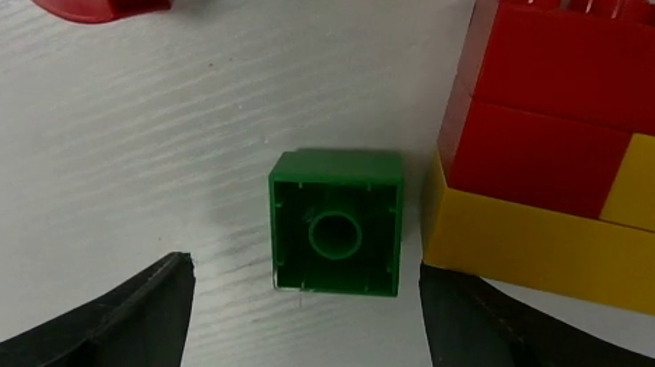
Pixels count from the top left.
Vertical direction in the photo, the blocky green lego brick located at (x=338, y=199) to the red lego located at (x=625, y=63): up.
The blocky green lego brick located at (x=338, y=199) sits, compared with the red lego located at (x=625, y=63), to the left in the photo.
